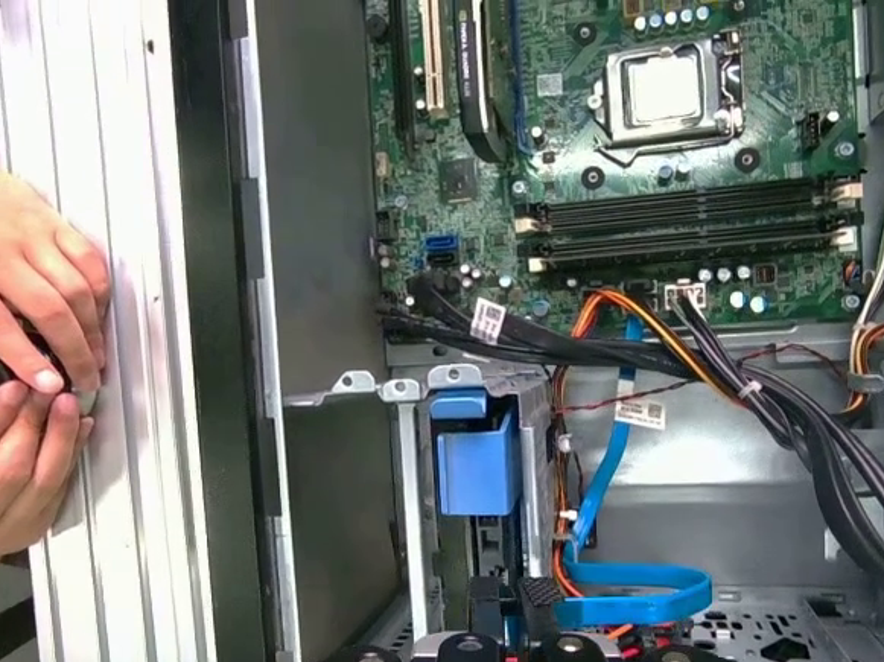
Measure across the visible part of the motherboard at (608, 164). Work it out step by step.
True span ~ 24.5 cm
Edges: (375, 164), (860, 164)
Span in pixels = 860 - 375 = 485 px
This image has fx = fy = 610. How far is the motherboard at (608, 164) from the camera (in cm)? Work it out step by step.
Depth = focal length * true span / span in pixels = 610 * 24.5 / 485 = 30.8 cm
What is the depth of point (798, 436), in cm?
24.0
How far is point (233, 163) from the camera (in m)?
0.19
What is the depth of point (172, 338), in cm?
39.9
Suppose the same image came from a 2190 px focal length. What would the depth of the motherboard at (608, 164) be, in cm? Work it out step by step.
Depth = focal length * true span / span in pixels = 2190 * 24.5 / 485 = 110.6 cm
